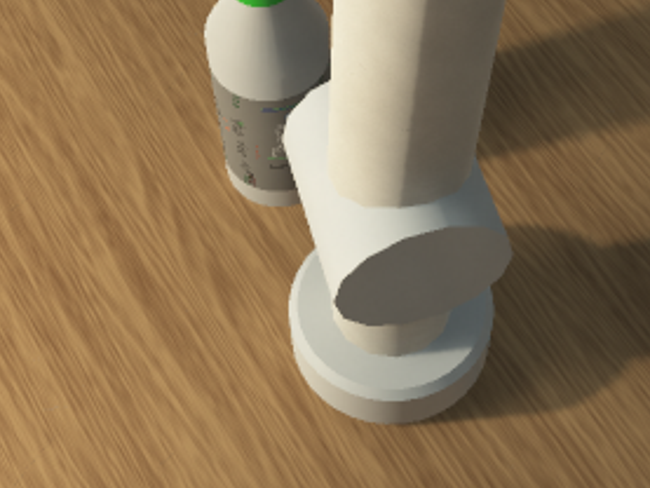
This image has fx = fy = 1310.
[INFO] the bottle at 263,64 range from camera: 576 millimetres
[INFO] point 449,249 range from camera: 491 millimetres
[INFO] point 249,160 range from camera: 641 millimetres
[INFO] point 158,423 range from camera: 617 millimetres
[INFO] point 282,446 range from camera: 609 millimetres
[INFO] point 313,165 range from camera: 510 millimetres
[INFO] est. distance the bottle at 263,64 to point 282,446: 176 millimetres
